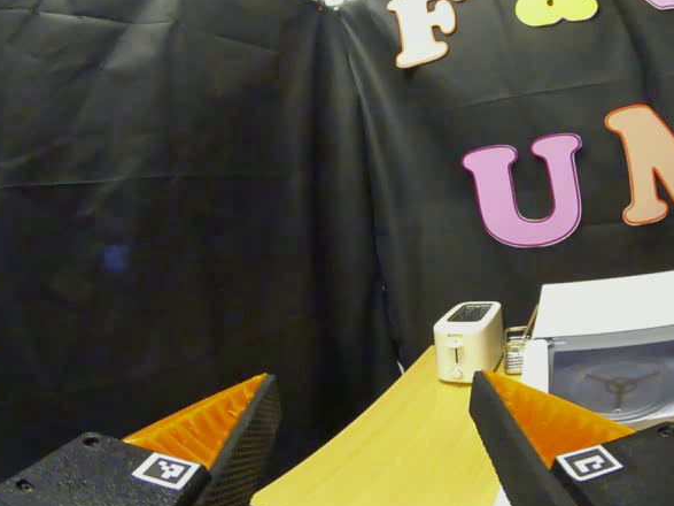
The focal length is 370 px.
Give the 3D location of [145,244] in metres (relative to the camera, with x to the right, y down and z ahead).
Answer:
(-0.324, -0.008, 0.560)

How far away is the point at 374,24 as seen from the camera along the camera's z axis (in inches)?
37.46

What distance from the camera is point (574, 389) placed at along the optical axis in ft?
1.584

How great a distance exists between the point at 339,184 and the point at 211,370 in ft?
1.993

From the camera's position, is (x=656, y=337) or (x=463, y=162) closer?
(x=656, y=337)

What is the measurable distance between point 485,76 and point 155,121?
2.578 ft

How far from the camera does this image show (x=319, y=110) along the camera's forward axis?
3.113ft

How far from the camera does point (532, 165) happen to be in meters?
0.757

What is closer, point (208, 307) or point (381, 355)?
point (208, 307)

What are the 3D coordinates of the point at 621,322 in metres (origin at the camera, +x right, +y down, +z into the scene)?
(0.356, 0.114, 0.357)

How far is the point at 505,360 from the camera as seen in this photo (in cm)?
65.1

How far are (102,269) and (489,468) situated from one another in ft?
2.231

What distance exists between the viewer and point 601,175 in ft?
2.167

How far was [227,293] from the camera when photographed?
0.675 metres

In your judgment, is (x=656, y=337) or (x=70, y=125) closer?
(x=656, y=337)

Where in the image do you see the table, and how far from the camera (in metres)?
(382, 473), 0.471 metres

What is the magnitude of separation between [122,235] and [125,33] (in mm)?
463

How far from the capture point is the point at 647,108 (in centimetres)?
55.0
